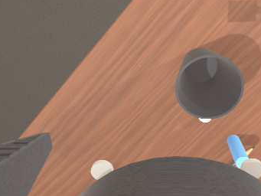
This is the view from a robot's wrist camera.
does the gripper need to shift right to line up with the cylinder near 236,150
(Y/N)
Y

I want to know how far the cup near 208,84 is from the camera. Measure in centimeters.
40.0

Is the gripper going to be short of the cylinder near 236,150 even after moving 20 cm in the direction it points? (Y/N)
Y

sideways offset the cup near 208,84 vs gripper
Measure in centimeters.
right 5.5

